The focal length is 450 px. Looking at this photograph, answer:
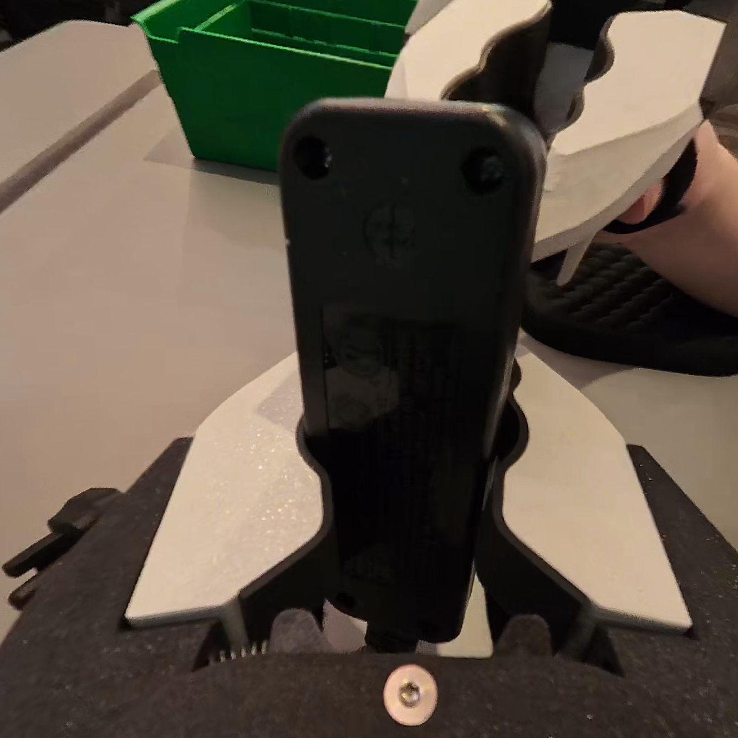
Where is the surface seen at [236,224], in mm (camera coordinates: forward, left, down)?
(372, 102, -114)

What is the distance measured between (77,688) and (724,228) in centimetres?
34.3

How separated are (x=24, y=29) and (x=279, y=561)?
66.82 inches

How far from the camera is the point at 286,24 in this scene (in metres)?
0.502

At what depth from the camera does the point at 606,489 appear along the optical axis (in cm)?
7.6

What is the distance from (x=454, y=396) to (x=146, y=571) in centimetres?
5.4

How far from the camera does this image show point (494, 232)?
60mm

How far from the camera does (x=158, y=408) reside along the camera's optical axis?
25.9 cm

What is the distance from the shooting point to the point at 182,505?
0.259 ft

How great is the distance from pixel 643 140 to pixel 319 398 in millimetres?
85

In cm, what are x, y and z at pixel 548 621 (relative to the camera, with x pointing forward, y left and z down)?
(6.3, -2.7, 3.8)

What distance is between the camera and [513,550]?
0.219ft

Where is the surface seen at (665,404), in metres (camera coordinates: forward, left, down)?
(0.273, -0.196, 0.023)

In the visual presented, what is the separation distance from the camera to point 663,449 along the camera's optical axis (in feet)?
0.825

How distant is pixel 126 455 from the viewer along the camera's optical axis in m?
0.241

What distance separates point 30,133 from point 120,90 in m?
0.117

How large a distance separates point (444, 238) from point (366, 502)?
0.056 meters

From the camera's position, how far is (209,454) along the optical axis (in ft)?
0.295
